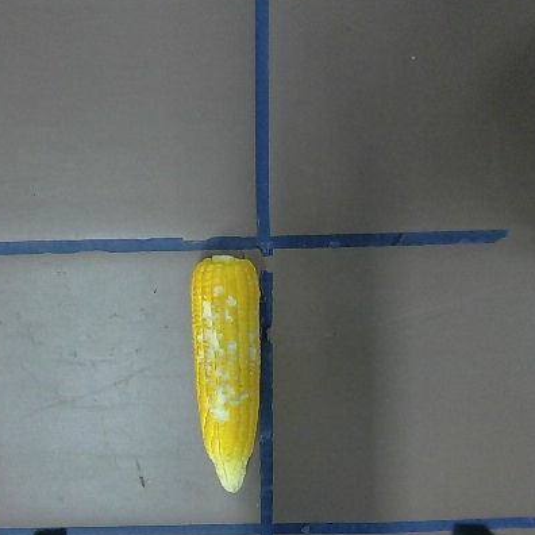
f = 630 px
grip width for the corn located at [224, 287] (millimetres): 45
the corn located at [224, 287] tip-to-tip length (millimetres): 178
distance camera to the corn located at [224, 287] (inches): 17.0
